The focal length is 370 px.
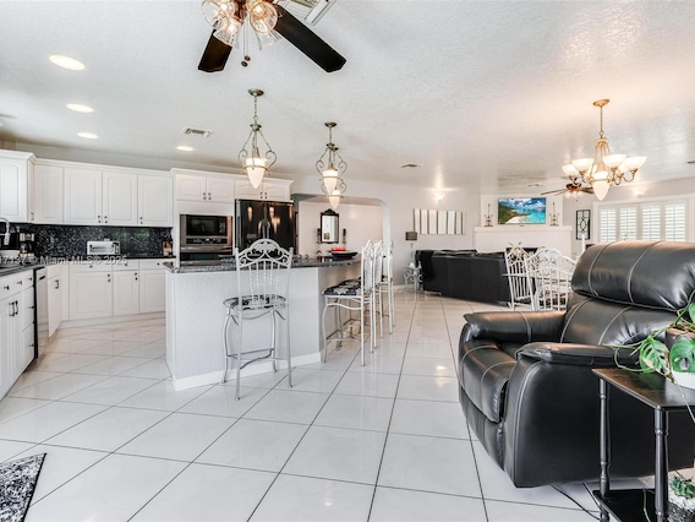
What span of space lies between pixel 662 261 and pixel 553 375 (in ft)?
2.64

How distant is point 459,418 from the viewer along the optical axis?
91.4 inches

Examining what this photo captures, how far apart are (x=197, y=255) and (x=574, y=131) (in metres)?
5.47

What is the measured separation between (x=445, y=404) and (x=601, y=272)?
1.29 meters

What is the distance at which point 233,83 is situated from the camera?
10.6ft

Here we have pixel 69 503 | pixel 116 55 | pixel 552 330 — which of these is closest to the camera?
pixel 69 503

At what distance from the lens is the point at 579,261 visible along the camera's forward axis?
7.50ft

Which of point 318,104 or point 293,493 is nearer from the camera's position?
point 293,493

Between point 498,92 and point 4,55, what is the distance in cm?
393

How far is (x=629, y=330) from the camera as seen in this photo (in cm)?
165

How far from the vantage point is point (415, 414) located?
240cm

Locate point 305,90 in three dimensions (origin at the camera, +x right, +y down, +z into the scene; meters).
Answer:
(-0.37, -1.53, 3.35)

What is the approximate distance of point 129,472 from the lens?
184cm

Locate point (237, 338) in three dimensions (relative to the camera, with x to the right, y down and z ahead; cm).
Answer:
(-91, 65, 315)

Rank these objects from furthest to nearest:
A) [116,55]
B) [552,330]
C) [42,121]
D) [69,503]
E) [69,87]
[42,121] > [69,87] > [116,55] > [552,330] > [69,503]

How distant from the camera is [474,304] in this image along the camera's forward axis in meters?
6.78

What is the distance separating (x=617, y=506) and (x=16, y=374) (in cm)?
380

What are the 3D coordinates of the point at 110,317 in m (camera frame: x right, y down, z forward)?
(-3.33, 0.80, 5.40)

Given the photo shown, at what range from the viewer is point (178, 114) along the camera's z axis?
404cm

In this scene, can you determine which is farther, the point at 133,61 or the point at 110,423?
the point at 133,61

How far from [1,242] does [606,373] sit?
20.0 feet

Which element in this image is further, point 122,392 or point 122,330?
point 122,330

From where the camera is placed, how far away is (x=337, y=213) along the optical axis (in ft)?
33.7
